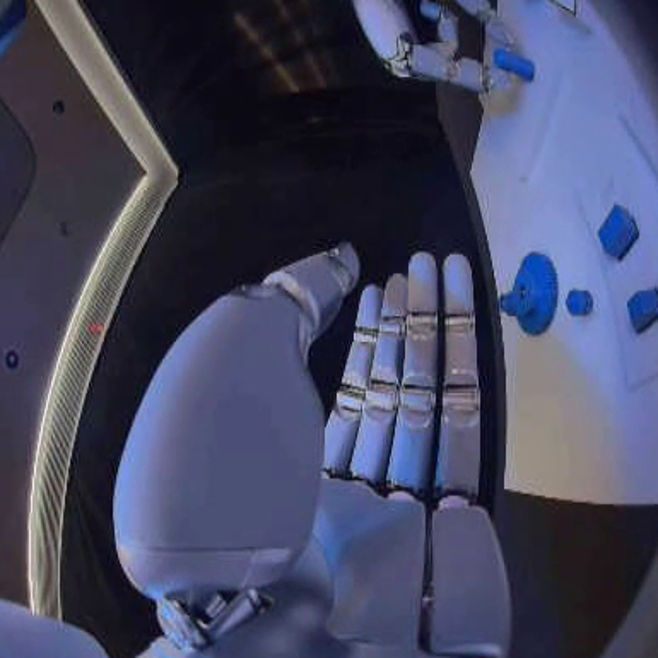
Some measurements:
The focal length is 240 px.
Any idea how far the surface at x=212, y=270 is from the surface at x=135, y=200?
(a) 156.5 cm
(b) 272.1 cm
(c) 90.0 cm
c
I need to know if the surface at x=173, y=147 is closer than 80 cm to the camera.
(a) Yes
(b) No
b
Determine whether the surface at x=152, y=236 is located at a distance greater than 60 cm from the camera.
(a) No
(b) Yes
b
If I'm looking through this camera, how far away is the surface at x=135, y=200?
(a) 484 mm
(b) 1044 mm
b
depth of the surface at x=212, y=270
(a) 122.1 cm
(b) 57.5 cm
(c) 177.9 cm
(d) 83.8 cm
d
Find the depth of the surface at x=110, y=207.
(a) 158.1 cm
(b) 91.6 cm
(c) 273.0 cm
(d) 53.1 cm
b
